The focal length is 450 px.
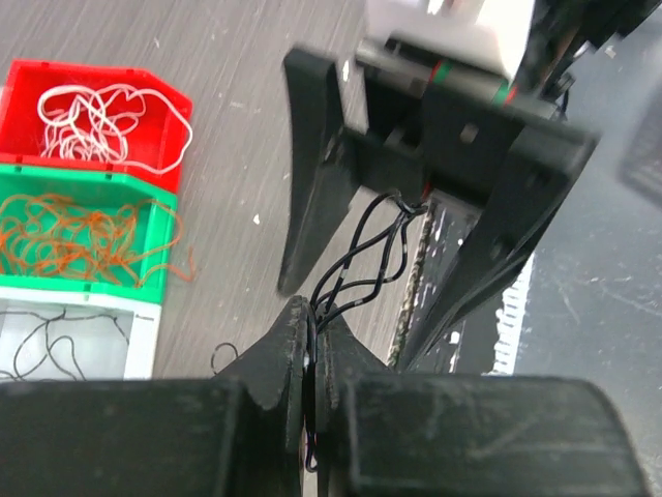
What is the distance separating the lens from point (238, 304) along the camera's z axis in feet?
1.627

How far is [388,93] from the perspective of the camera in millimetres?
201

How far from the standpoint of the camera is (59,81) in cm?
47.5

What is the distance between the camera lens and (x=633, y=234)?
1.870ft

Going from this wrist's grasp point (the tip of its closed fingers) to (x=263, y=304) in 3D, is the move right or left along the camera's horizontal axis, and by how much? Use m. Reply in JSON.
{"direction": "left", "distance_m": 0.069}

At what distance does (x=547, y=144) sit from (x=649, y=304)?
520 mm

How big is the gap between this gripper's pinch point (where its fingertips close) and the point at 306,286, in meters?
0.359

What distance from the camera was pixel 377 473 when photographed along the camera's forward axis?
3.1cm

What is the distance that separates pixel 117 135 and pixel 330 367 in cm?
52.8

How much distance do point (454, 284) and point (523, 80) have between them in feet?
0.294

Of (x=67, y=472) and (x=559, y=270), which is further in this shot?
(x=559, y=270)

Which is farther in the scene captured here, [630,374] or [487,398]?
[630,374]

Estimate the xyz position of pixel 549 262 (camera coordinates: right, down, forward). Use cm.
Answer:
(26.4, 1.7, 54.8)

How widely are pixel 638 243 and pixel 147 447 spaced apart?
2.191ft

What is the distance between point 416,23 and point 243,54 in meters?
0.476

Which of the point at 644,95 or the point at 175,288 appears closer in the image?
the point at 175,288

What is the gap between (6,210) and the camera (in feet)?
1.464

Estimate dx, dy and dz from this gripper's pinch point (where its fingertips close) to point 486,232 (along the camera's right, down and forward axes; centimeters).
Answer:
(6.7, -2.5, 2.5)

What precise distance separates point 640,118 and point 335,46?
42.6cm

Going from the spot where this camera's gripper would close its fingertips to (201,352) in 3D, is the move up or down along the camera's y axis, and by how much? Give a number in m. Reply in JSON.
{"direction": "down", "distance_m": 0.094}

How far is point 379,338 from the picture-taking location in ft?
1.657

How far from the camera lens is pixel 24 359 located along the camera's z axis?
45.1 centimetres

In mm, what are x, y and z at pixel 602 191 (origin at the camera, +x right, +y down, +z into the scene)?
(348, -73, 582)

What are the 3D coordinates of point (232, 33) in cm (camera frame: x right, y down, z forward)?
(-13.1, -28.3, 58.5)

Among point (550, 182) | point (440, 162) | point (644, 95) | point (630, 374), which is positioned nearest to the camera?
point (550, 182)

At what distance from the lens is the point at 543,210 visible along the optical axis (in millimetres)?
157

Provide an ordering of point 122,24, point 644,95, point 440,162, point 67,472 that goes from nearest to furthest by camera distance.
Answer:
point 67,472 < point 440,162 < point 122,24 < point 644,95
